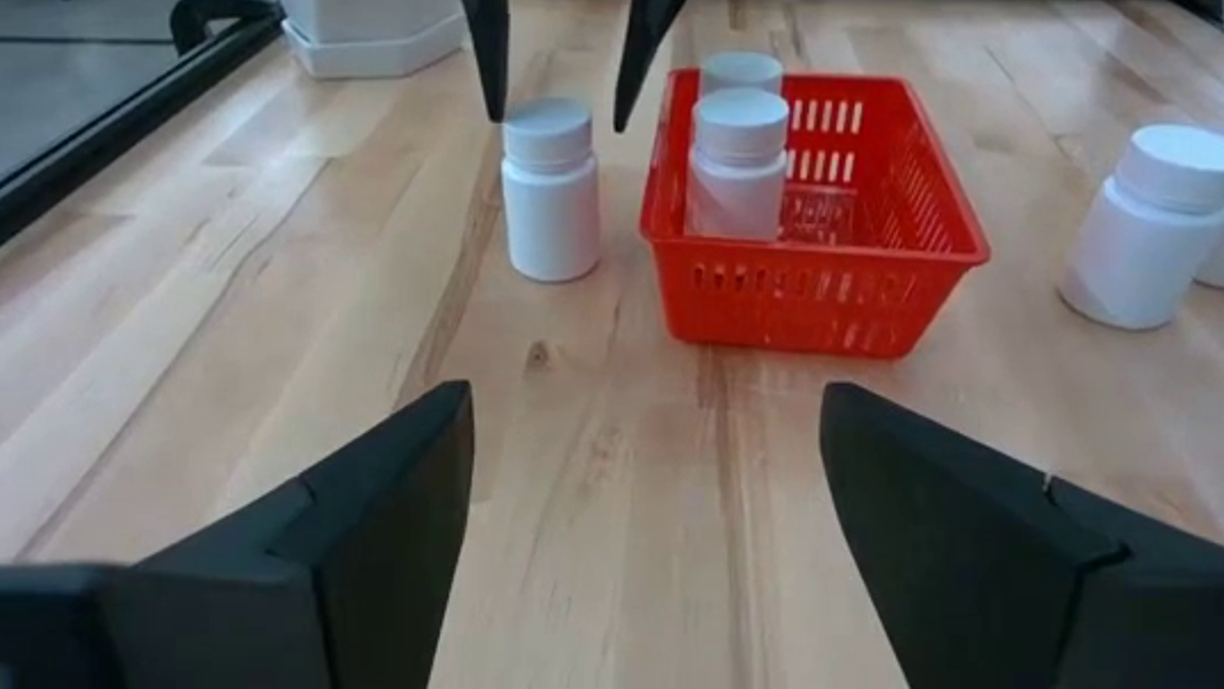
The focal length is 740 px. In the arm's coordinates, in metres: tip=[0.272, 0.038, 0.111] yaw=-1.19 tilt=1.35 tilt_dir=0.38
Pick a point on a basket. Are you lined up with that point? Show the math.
Basket: at (817, 211)
Going straight down, the gripper lands: below the image
Gap right in the image ≈ 0.100 m
Gap up in the image ≈ 0.235 m
Image right, in the arm's axes = (cos(yaw), sin(yaw)) = (cos(-1.19), sin(-1.19)) = (0.372, -0.928)
Image up, in the arm's axes = (-sin(yaw), cos(yaw)) = (0.928, 0.372)
Move = gap right × image right + gap up × image up = 0.100 × (0.372, -0.928) + 0.235 × (0.928, 0.372) = (0.255, -0.005) m
Goal = tip + move = (0.272, 0.038) + (0.255, -0.005) = (0.527, 0.033) m
Length of the move = √(0.255² + (-0.005)²) = 0.255 m
Lined up (within 0.02 m)? 0.255 ≥ 0.02, so no
